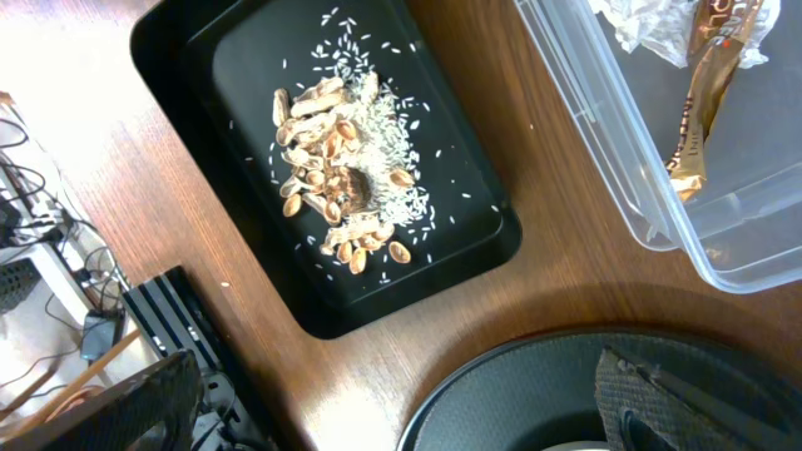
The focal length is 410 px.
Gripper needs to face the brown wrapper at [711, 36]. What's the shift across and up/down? Right 17.9 cm, up 6.8 cm
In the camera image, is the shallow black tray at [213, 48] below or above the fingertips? Above
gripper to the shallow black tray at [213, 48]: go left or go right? Left
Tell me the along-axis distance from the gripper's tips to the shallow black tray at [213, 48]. 27.1 cm
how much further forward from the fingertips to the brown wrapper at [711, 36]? 18.7 cm
